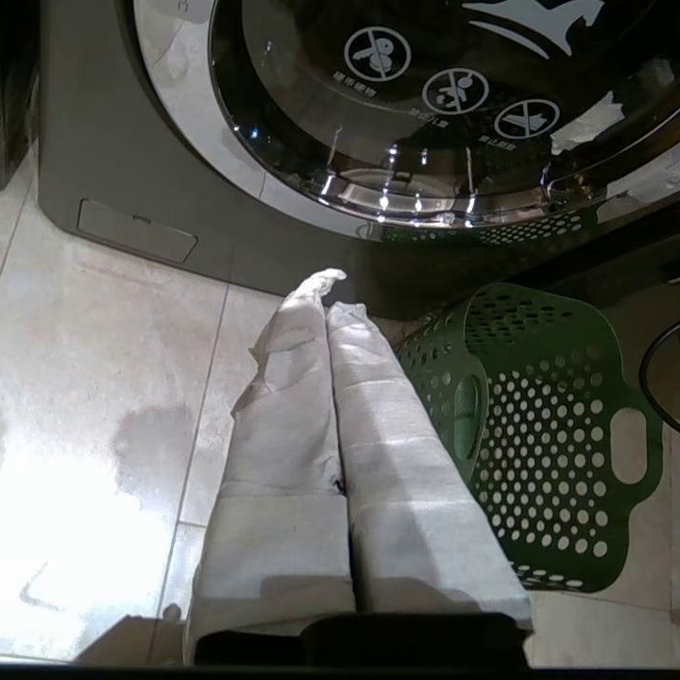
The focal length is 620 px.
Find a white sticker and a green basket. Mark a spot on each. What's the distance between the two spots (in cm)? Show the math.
White sticker: pixel (374, 50), depth ≈ 51.6 cm
Green basket: pixel (513, 365), depth ≈ 104.7 cm
Difference in the image plane ≈ 43.3 cm
Depth difference = 104.7 - 51.6 = 53.1 cm
Distance = √(difference in the image plane² + depth difference²) = √(43.3² + 53.1²) = 68.5 cm
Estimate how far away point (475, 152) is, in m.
0.628
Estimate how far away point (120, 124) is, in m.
0.650
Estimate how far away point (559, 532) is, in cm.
89.3
